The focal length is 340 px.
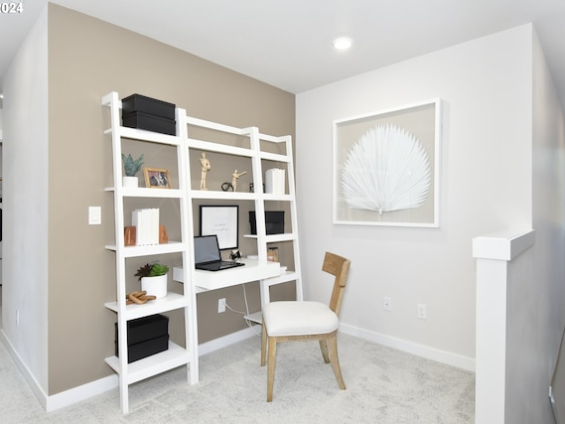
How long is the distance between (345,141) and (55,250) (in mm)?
2502

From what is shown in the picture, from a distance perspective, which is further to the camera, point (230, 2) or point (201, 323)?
point (201, 323)

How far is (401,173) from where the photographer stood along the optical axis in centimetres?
294

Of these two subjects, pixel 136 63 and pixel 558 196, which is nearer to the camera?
pixel 136 63

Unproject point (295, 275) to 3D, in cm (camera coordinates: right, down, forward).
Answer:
(12, 60, 324)

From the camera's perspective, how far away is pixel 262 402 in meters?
2.19

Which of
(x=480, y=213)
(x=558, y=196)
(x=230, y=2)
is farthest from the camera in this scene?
(x=558, y=196)

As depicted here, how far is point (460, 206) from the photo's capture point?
104 inches

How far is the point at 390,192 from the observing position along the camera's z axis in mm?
3006

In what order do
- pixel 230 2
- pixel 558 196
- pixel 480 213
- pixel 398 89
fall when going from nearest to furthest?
1. pixel 230 2
2. pixel 480 213
3. pixel 398 89
4. pixel 558 196

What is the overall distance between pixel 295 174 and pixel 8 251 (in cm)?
270

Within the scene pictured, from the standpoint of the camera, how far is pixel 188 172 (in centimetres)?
248

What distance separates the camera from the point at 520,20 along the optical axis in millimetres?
2247

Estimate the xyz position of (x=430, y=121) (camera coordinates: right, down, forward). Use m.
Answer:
(1.20, -0.73, 2.76)

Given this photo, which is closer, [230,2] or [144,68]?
[230,2]

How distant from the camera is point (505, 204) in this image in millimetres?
2405

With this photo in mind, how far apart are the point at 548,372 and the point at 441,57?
2.89 m

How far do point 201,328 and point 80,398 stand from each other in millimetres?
930

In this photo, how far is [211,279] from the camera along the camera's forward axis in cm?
244

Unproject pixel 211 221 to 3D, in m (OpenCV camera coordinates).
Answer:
(-0.61, 0.09, 3.00)

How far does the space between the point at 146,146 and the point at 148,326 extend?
127cm

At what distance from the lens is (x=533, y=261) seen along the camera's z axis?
2.18 metres

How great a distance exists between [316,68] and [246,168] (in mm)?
1114
